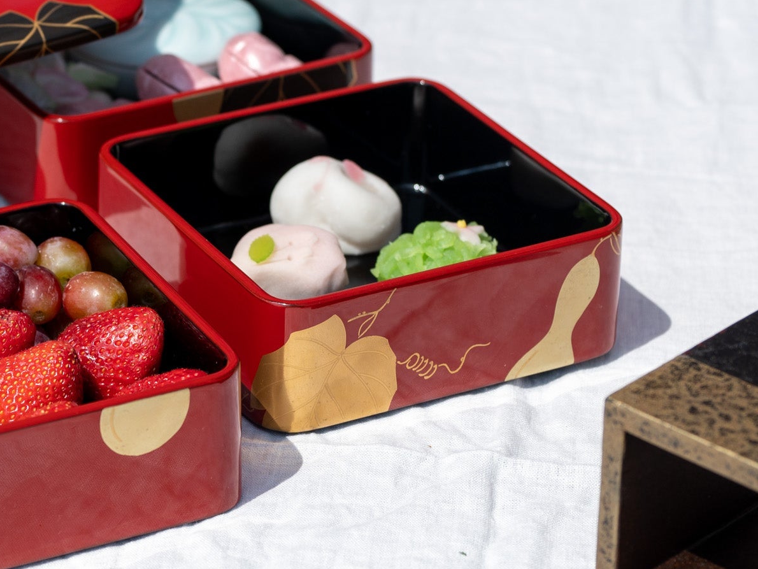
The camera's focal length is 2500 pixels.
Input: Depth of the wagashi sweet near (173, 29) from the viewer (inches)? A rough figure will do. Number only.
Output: 40
